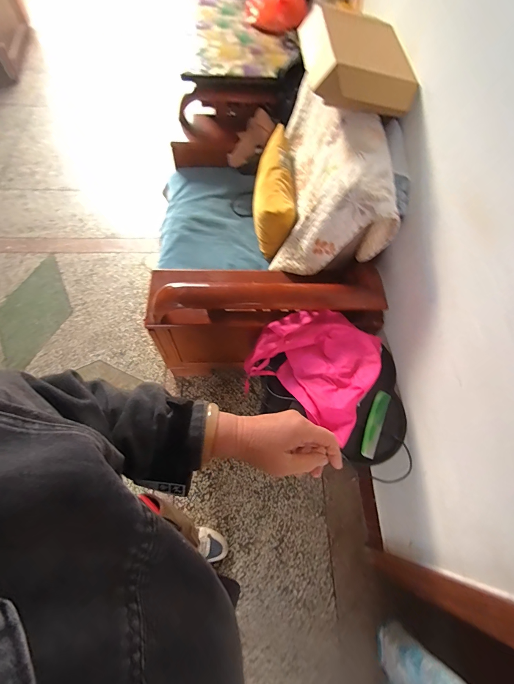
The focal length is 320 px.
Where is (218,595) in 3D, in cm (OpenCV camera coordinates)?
(-2.9, 19.0, 24.0)

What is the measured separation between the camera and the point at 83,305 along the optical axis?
180.6cm

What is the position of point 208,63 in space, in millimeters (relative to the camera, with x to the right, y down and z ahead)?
(-230, -1336, 1534)

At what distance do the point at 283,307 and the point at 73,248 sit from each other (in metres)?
1.609

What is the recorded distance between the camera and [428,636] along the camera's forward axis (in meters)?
1.160

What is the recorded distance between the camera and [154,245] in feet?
6.489

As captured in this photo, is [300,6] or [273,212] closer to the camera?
[273,212]

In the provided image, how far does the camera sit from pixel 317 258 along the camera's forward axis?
107.8 cm

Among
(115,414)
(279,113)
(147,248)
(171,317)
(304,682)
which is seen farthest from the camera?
(147,248)

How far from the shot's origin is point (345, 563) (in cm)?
130.9

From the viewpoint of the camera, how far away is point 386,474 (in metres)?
1.052

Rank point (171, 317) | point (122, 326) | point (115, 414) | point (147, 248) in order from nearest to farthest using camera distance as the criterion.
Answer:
point (115, 414)
point (171, 317)
point (122, 326)
point (147, 248)

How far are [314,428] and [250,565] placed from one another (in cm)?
119.4

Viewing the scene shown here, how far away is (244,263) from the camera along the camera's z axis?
1.394 metres

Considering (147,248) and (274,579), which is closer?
(274,579)

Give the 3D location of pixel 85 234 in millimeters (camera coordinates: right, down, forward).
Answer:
(-1107, -694, 2068)

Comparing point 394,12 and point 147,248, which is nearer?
point 394,12

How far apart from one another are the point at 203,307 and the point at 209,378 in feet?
2.146

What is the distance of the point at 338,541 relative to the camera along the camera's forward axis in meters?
1.337

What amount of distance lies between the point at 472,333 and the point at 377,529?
888 millimetres

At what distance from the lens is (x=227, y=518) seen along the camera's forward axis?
1341 millimetres

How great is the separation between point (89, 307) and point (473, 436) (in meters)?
1.846

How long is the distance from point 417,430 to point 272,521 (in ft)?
2.486
